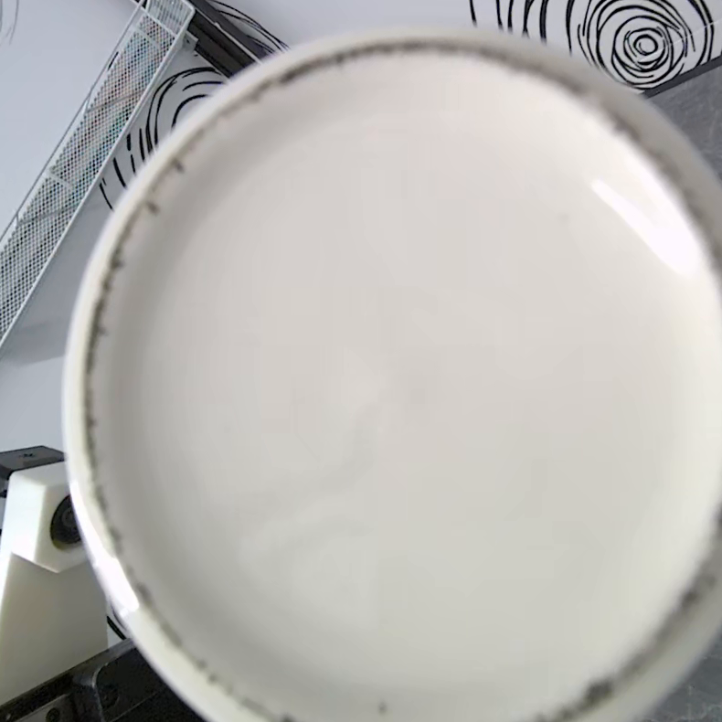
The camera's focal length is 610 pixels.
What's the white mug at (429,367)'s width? I'd estimate 0.069 metres.
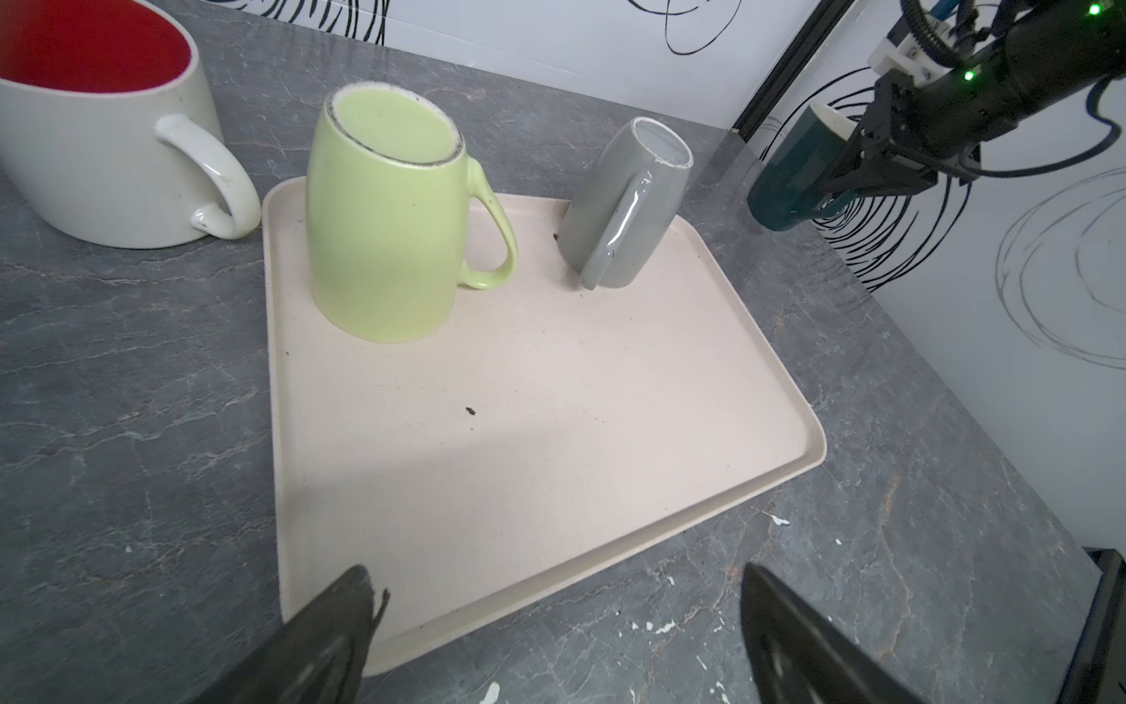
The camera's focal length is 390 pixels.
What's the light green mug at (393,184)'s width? I'd estimate 0.095 metres.
